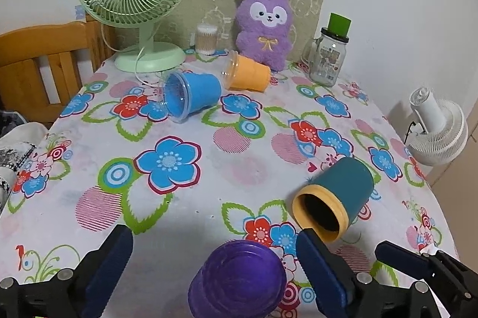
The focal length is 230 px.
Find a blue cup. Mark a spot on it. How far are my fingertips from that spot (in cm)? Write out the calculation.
Where the fingertips would meet: at (212, 224), depth ~ 13.1 cm
Blue cup: at (188, 93), depth ~ 30.8 cm
Ahead = object depth - fingertip depth = 30.8 - 13.1 = 17.7 cm
Right of the fingertips ~ -3.3 cm
Down from the fingertips ~ -13.3 cm
Distance = sqrt(ahead**2 + right**2 + down**2) = sqrt(17.7**2 + (-3.3)**2 + (-13.3)**2) = 22.4 cm
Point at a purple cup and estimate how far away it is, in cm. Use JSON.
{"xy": [238, 286], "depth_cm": 12.1}
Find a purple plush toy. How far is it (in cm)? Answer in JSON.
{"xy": [265, 16], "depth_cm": 44.7}
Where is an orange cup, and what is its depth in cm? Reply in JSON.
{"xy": [242, 73], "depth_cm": 39.1}
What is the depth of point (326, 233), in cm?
22.8
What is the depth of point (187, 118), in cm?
35.7
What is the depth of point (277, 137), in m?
0.345
